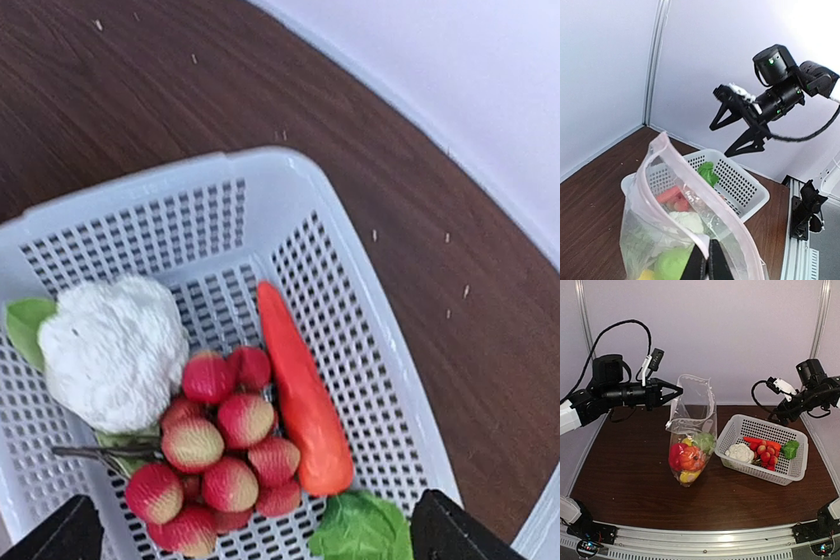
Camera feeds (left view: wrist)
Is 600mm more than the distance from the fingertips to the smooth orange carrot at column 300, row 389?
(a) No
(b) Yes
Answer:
b
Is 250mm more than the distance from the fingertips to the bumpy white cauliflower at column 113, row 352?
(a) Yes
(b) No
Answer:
a
